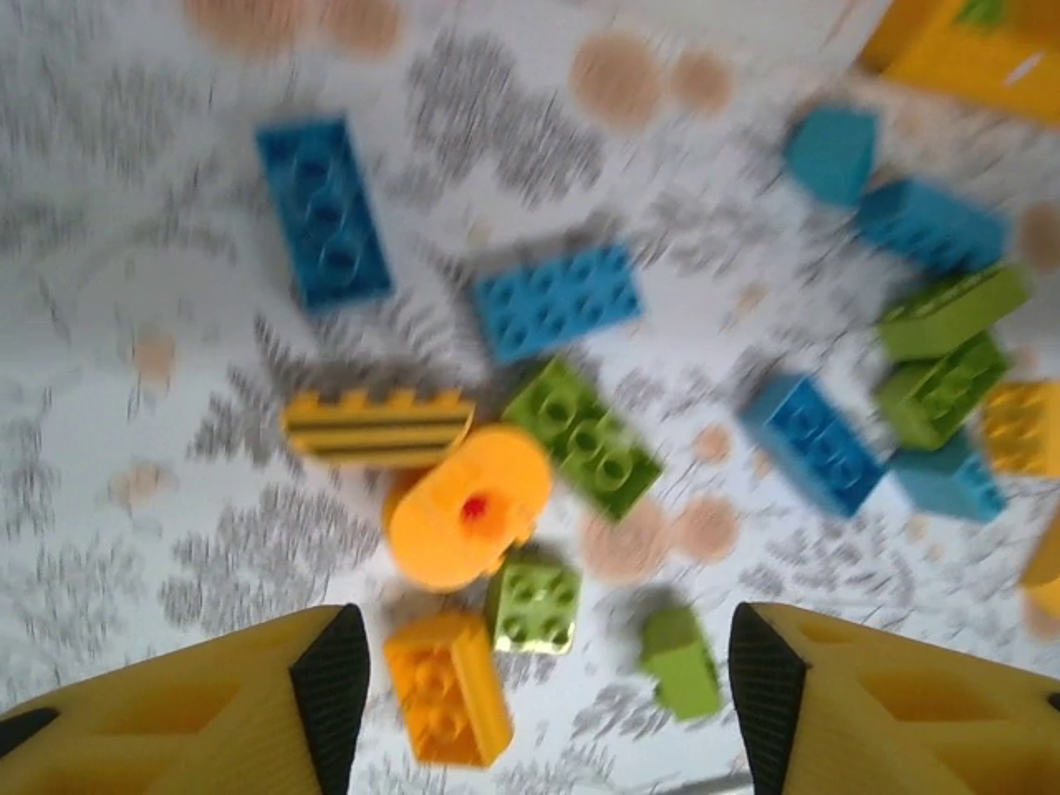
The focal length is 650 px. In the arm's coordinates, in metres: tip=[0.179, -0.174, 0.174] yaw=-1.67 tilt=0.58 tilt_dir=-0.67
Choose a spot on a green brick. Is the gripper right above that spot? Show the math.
Green brick: at (582, 439)
Going straight down, the gripper lands at: (415, 513)
Gap right in the picture: about 0.066 m
Gap up in the picture: about 0.023 m
Picture right, in the arm's axes = (cos(yaw), sin(yaw)) = (cos(-1.67), sin(-1.67)) = (-0.099, -0.995)
Picture up, in the arm's axes = (-sin(yaw), cos(yaw)) = (0.995, -0.099)
Move = gap right * picture right + gap up * picture up = 0.066 * (-0.099, -0.995) + 0.023 * (0.995, -0.099) = (0.016, -0.068) m
Target = tip + move = (0.179, -0.174) + (0.016, -0.068) = (0.195, -0.242) m
Length of the move = sqrt(0.016^2 + (-0.068)^2) = 0.070 m
Lined up (within 0.02 m)? 0.070 >= 0.02, so no
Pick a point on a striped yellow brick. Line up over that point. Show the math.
Striped yellow brick: at (375, 426)
Going straight down, the gripper lands at: (415, 513)
Gap right in the picture: about -0.013 m
Gap up in the picture: about 0.030 m
Picture right, in the arm's axes = (cos(yaw), sin(yaw)) = (cos(-1.67), sin(-1.67)) = (-0.099, -0.995)
Picture up, in the arm's axes = (-sin(yaw), cos(yaw)) = (0.995, -0.099)
Move = gap right * picture right + gap up * picture up = -0.013 * (-0.099, -0.995) + 0.030 * (0.995, -0.099) = (0.031, 0.010) m
Target = tip + move = (0.179, -0.174) + (0.031, 0.010) = (0.210, -0.164) m
Length of the move = sqrt(0.031^2 + 0.010^2) = 0.033 m
Lined up already (within 0.02 m)? 0.033 >= 0.02, so no
